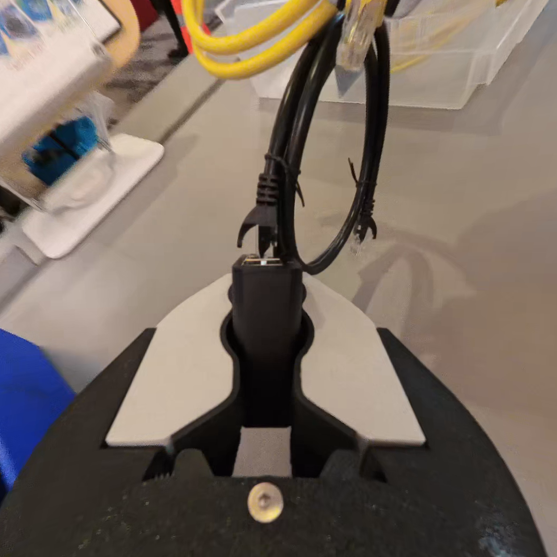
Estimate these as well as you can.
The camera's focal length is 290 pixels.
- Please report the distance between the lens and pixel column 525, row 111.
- 27.0 cm, roughly.
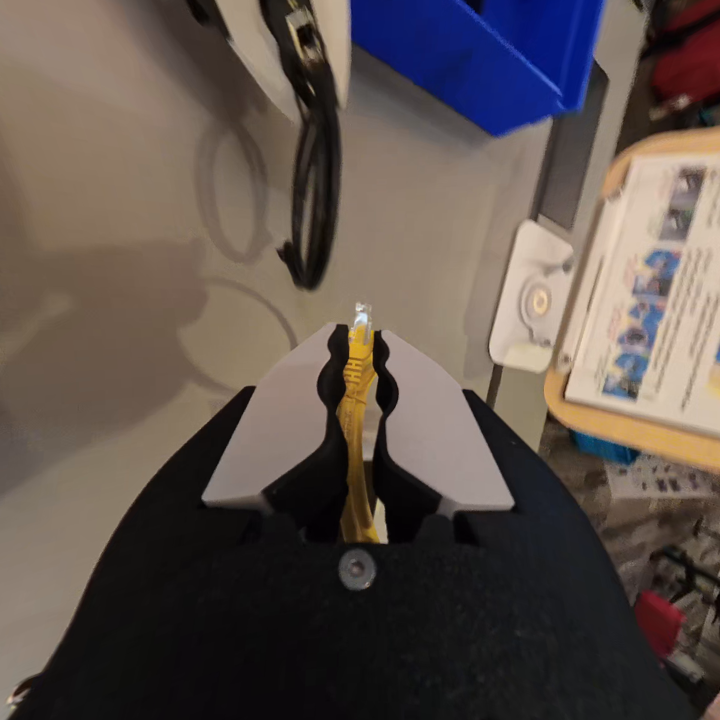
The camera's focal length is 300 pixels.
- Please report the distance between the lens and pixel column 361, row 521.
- 11.3 cm, roughly.
